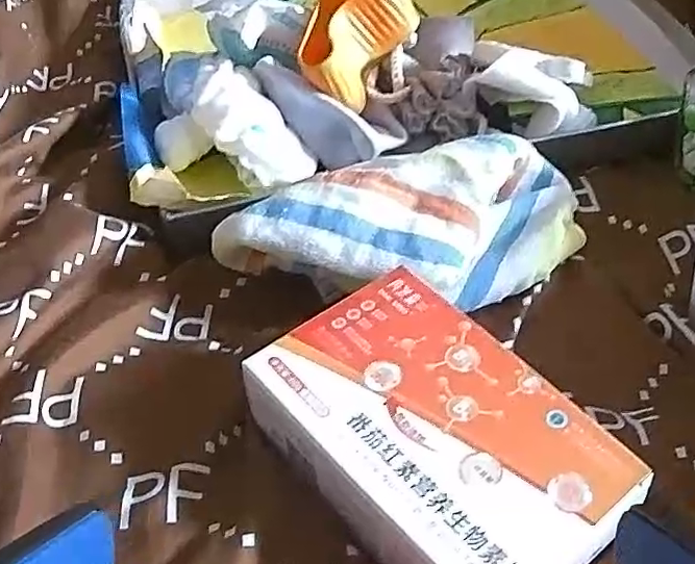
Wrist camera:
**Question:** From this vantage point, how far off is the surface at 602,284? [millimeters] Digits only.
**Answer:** 341

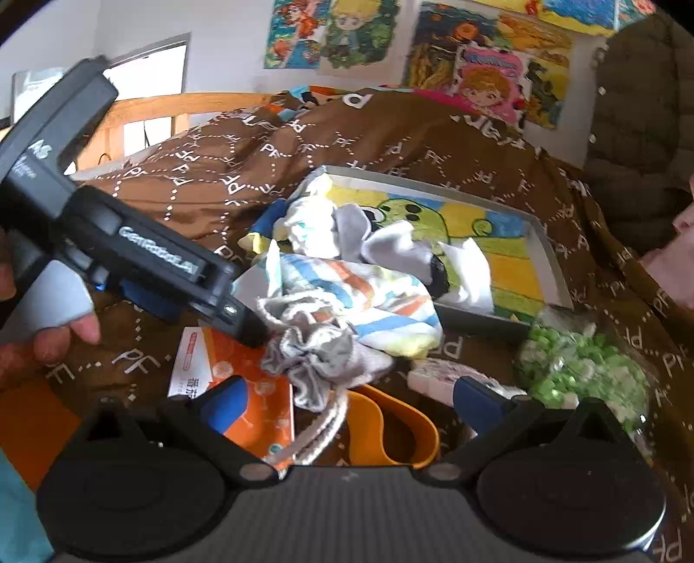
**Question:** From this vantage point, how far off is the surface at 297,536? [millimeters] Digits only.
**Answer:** 40

